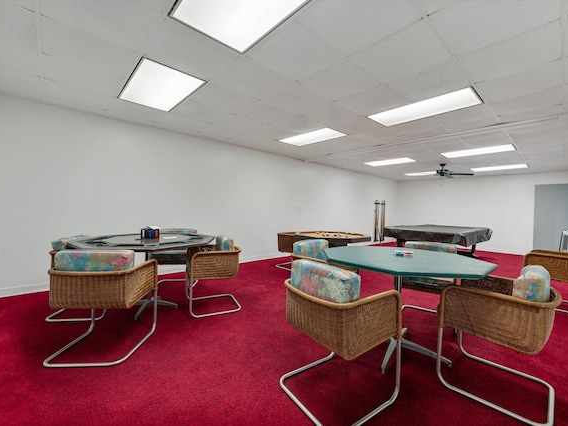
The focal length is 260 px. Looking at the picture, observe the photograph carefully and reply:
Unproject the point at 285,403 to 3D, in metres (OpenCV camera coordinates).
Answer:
(0.01, 1.20, 1.64)

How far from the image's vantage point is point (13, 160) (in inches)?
141

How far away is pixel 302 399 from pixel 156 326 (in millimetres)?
1757

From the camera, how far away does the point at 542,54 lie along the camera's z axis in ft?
7.15

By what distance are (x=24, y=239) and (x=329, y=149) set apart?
5.44m

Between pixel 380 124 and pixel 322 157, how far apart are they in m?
2.70

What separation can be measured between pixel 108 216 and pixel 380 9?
452 cm

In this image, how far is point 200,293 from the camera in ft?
12.2

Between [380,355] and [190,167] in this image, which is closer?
[380,355]

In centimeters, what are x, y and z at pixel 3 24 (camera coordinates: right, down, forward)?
(-225, -152, 218)

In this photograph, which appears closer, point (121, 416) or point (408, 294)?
point (121, 416)

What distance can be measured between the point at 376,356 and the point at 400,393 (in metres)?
0.45

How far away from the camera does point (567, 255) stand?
124 inches

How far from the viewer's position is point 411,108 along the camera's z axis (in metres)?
3.59

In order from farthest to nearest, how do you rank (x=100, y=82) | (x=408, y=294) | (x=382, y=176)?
(x=382, y=176) → (x=408, y=294) → (x=100, y=82)

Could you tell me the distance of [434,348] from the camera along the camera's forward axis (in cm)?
228

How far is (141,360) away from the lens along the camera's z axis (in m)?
2.10

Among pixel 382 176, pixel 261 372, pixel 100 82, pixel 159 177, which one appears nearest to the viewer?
pixel 261 372

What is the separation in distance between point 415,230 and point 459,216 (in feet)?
16.2

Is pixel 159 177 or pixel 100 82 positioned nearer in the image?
pixel 100 82

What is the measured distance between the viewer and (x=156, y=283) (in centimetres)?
256

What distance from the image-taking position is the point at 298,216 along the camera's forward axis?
23.8 feet

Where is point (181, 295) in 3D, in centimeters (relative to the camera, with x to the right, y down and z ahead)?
(-141, 115, 367)
